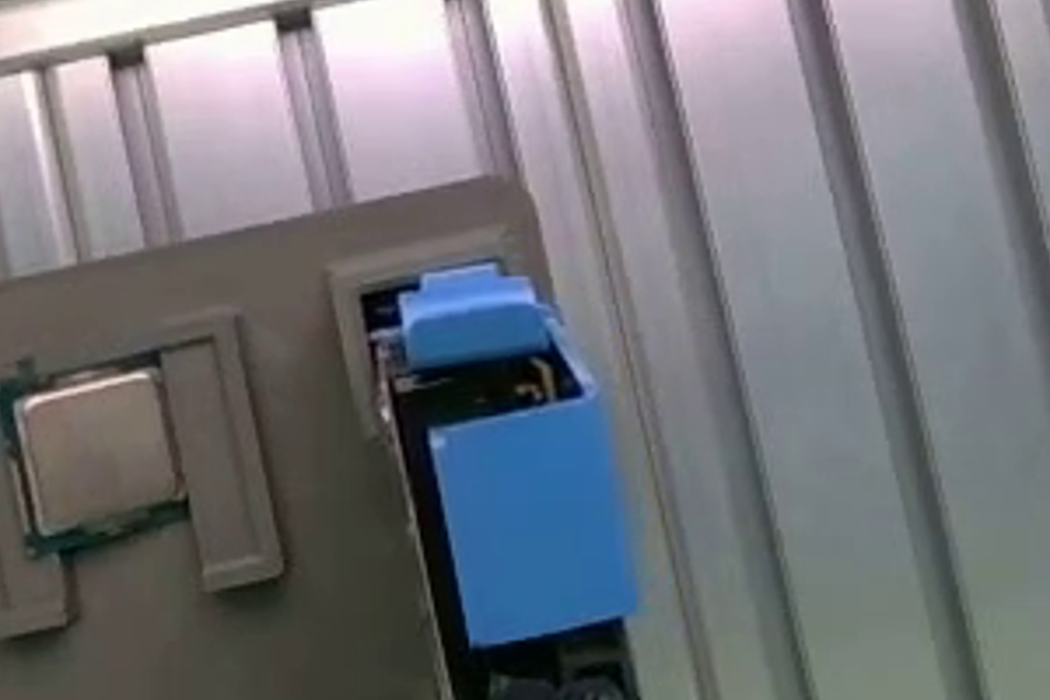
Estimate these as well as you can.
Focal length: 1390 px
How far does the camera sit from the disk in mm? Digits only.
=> 161
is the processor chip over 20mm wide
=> yep
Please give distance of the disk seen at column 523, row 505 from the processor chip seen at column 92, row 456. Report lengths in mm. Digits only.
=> 161
